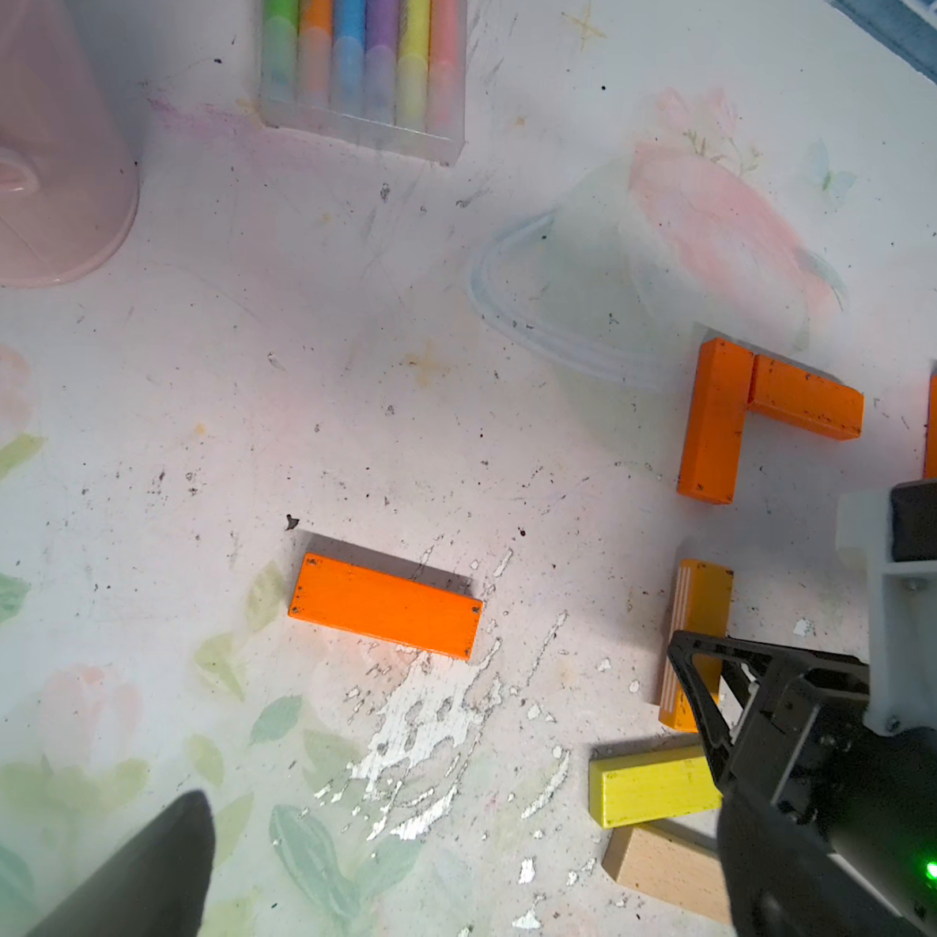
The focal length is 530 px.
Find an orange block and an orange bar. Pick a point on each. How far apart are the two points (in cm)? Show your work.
Orange block: pixel (351, 598), depth: about 24.8 cm
Orange bar: pixel (799, 398), depth: about 33.2 cm
Offset across the image: about 28.1 cm
Depth offset = 33.2 - 24.8 = 8.4 cm
Straight-line distance = sqrt(offset across the image^2 + depth offset^2) = sqrt(28.1^2 + 8.4^2) = 29.3 cm
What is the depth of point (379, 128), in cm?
26.5
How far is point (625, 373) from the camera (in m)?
0.312
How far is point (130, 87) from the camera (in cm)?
24.3
